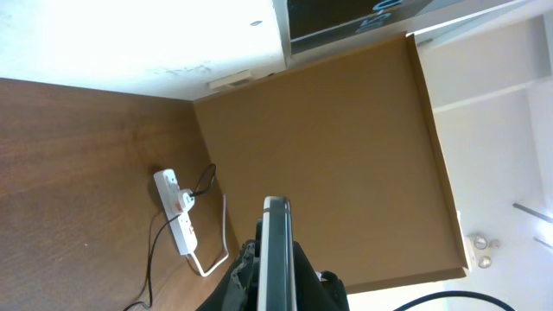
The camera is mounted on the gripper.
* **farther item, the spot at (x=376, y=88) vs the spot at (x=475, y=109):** the spot at (x=475, y=109)
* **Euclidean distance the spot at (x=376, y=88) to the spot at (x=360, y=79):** 5.9cm
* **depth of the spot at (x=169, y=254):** 61.7cm
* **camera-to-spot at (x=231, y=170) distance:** 103.4cm
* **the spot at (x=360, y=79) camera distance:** 93.3cm
